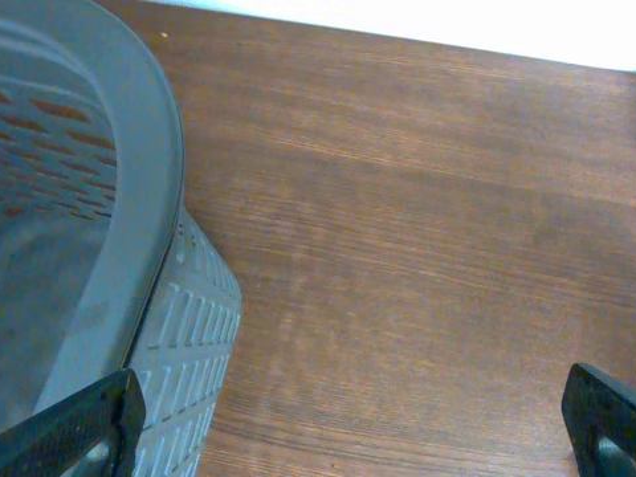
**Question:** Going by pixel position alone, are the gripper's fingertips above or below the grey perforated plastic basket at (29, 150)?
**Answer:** below

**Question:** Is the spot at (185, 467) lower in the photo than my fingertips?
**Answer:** yes

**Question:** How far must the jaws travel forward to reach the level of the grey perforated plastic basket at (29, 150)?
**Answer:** 191 millimetres

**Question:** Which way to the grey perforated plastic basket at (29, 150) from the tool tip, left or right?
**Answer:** left

